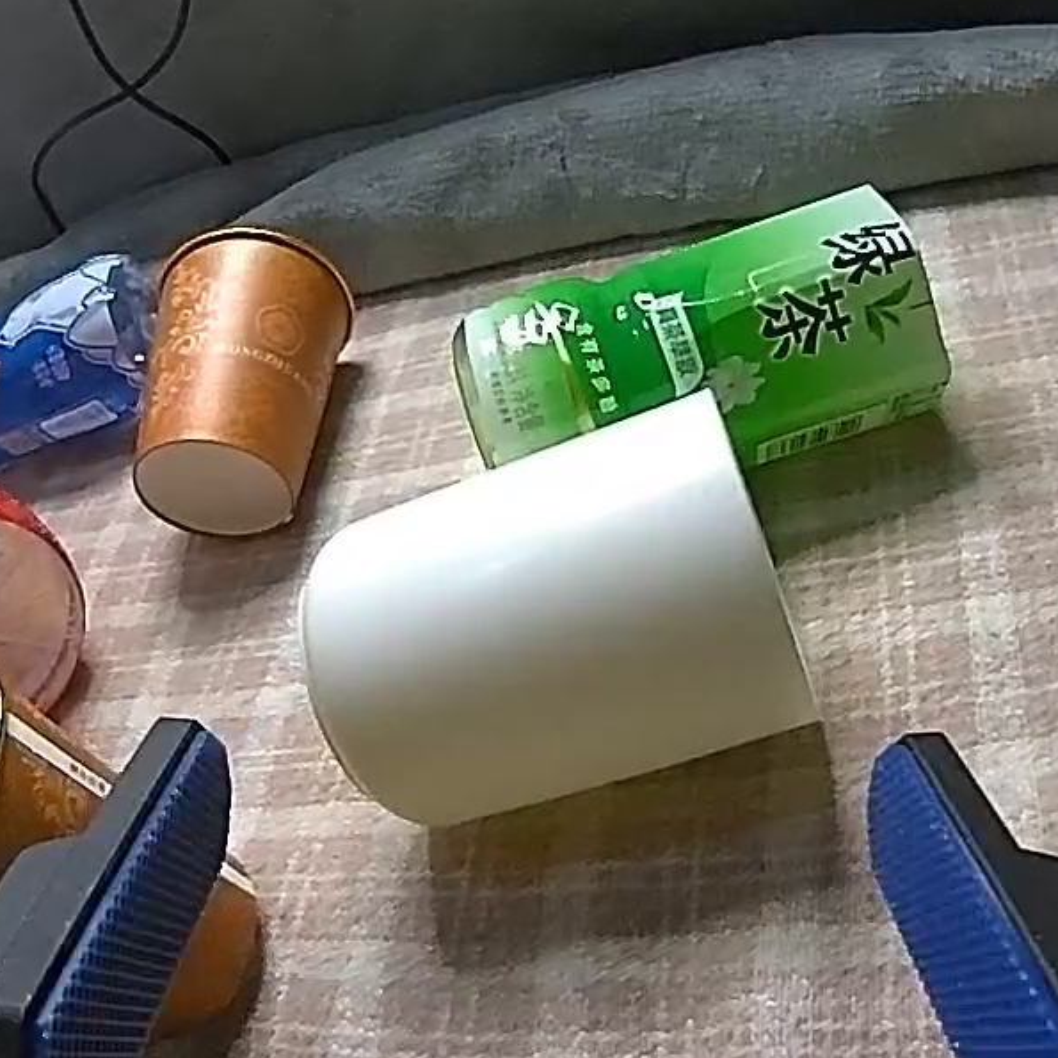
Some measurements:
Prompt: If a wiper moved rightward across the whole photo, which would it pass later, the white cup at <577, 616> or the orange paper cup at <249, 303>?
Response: the white cup

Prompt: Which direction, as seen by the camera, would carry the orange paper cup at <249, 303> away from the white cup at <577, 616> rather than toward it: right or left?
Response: left

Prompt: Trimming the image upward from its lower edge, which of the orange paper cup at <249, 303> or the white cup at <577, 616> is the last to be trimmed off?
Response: the orange paper cup

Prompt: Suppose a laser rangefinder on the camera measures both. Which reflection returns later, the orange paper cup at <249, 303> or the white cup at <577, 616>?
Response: the orange paper cup

